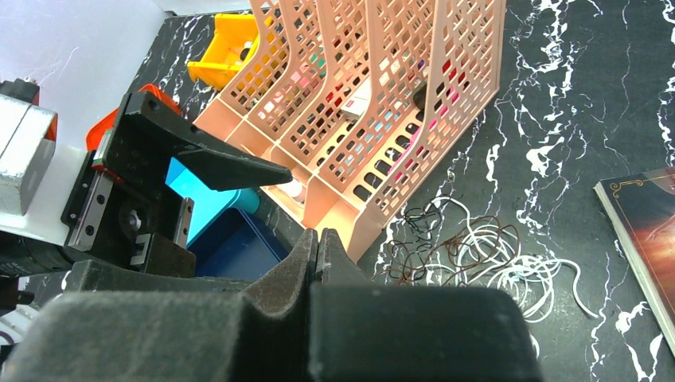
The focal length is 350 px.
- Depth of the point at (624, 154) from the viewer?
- ~393 mm
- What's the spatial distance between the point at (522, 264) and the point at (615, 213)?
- ~106 mm
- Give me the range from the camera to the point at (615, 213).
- ~357 mm
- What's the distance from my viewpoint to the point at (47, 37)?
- ~690 mm
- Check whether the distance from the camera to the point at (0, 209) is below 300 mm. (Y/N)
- Y
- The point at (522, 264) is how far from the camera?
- ~390 mm
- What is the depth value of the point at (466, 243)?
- ~419 mm
